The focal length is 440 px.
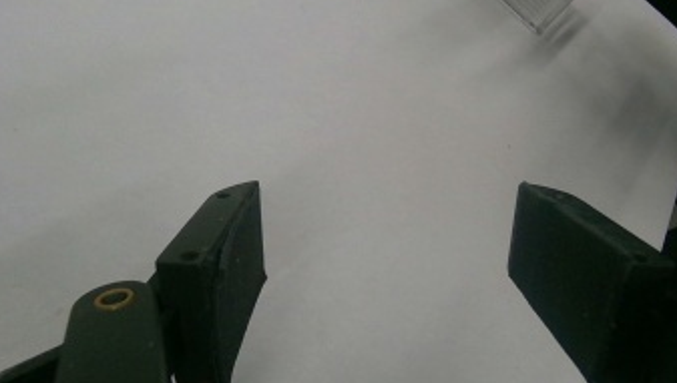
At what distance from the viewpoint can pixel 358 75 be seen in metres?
0.234

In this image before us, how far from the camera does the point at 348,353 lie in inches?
6.24

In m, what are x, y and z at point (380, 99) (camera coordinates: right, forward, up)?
(0.022, 0.232, 0.048)

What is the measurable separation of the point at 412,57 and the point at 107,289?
22.6cm

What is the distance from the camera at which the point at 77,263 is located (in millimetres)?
138

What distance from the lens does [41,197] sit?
0.144 m

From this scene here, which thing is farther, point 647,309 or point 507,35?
point 507,35

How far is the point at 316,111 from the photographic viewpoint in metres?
0.210

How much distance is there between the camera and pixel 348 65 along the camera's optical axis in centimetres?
23.5

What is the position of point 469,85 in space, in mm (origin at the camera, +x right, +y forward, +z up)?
(80, 269, 65)

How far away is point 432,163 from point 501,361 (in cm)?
9.9

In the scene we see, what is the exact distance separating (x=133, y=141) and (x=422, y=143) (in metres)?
0.136

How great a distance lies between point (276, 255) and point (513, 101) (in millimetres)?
195

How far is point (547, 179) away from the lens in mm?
255

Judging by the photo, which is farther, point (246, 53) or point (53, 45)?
point (246, 53)

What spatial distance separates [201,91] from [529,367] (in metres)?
0.187

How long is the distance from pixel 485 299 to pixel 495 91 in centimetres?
14.3

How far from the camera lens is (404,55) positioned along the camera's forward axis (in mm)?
258

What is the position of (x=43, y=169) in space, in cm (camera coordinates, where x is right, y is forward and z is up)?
(-10.0, 14.9, 0.7)

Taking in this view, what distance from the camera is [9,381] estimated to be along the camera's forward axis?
0.199ft

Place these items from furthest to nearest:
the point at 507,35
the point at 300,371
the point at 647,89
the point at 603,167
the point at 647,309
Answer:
the point at 647,89 > the point at 507,35 > the point at 603,167 > the point at 300,371 > the point at 647,309

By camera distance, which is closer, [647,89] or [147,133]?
[147,133]

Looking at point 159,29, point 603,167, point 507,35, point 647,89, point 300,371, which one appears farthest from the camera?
point 647,89
